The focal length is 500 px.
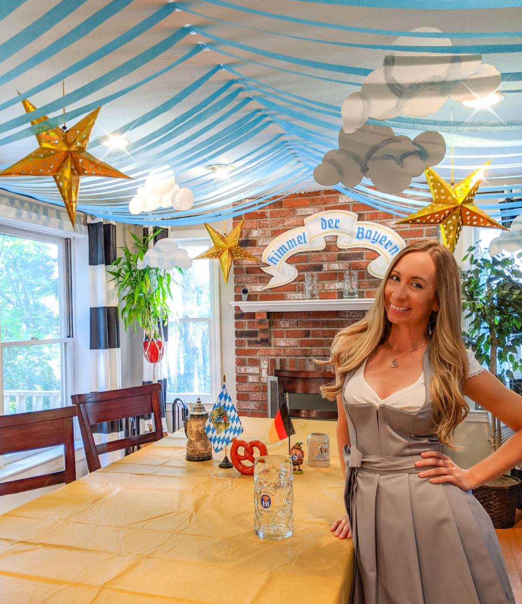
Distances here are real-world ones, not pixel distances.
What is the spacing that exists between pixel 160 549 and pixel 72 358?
323 centimetres

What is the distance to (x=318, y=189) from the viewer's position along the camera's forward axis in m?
4.15

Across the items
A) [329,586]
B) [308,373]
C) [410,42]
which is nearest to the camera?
[329,586]

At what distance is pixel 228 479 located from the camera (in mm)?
1744

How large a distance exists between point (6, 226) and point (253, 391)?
2340 mm

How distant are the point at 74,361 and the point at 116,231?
1.21 metres

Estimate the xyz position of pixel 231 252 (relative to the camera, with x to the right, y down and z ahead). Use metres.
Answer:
(-0.21, -0.34, 3.44)

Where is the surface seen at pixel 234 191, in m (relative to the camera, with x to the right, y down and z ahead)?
(-0.19, -0.78, 3.54)

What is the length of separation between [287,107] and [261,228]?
1991 mm

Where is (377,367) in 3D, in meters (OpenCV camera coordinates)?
(0.34, 0.19, 1.46)

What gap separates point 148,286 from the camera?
4233 mm

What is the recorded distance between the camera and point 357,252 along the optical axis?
410 cm

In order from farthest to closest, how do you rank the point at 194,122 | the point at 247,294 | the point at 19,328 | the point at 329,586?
the point at 247,294
the point at 19,328
the point at 194,122
the point at 329,586

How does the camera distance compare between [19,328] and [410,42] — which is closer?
[410,42]

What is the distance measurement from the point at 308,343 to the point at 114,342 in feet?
5.32

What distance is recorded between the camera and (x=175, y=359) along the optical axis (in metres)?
4.78

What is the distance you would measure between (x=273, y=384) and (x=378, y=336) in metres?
2.83

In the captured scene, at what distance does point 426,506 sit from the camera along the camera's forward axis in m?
1.24

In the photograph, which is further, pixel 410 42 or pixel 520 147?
pixel 520 147

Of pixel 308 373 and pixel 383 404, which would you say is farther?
pixel 308 373

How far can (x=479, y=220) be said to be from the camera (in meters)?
2.38

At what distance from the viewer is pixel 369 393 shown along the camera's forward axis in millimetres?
1376

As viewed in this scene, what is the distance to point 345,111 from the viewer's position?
4.89ft
